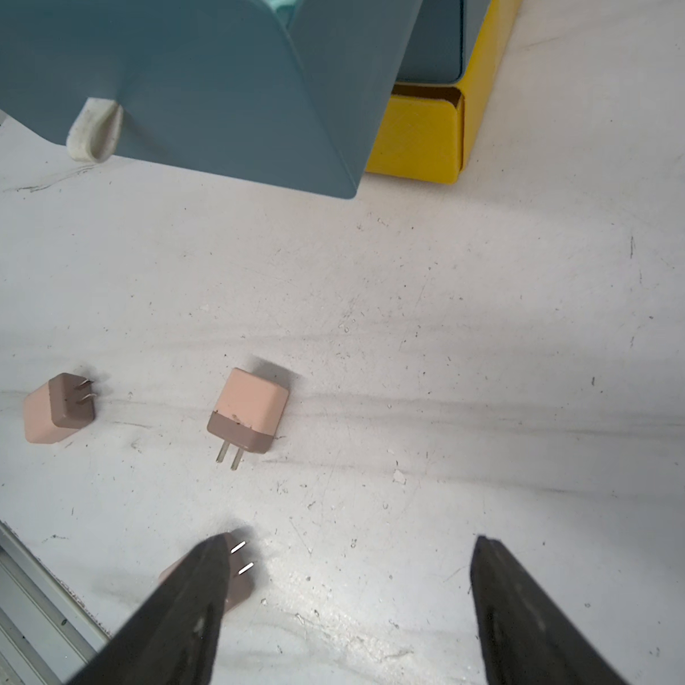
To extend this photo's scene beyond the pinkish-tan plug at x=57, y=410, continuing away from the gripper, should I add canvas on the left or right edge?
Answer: Left
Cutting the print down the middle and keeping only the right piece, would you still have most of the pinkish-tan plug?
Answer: No
